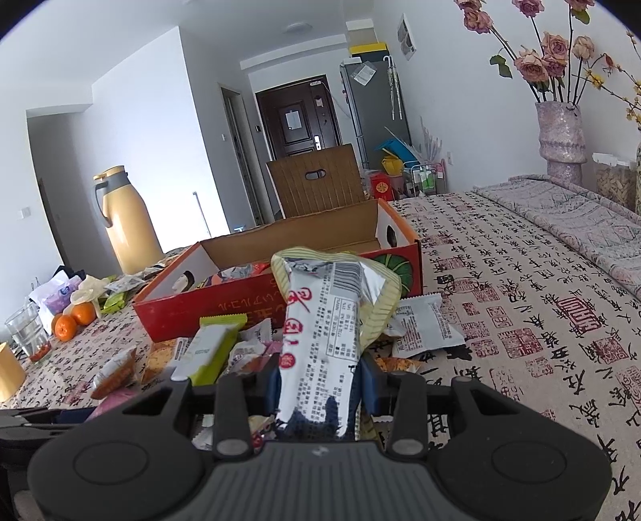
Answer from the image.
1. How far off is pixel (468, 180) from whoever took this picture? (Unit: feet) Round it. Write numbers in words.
Five feet.
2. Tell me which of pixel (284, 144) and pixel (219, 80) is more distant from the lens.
Pixel (284, 144).
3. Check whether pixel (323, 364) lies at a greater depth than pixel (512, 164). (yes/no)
No.
